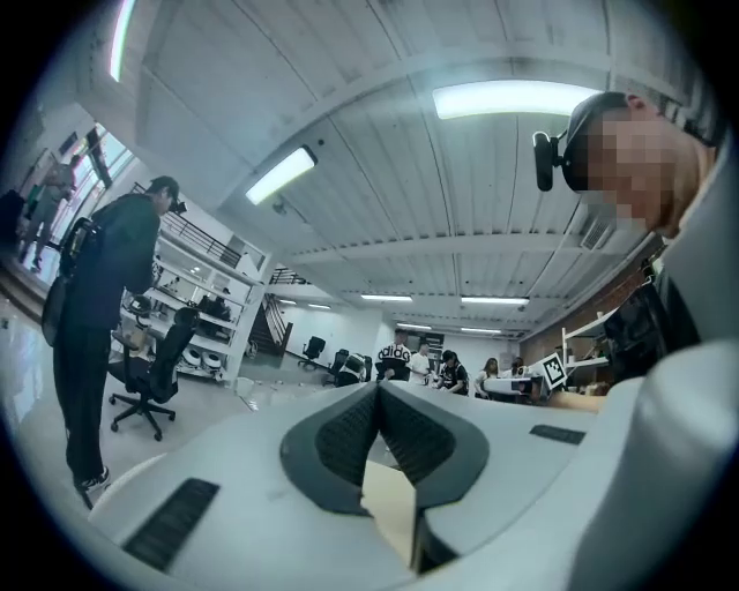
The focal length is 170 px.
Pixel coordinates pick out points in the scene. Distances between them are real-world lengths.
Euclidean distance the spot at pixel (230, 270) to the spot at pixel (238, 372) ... 2.10 meters
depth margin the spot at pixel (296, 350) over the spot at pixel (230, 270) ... 3.30 meters
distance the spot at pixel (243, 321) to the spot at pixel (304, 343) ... 3.02 meters
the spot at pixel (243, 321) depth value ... 2.83 meters
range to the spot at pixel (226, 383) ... 2.24 meters
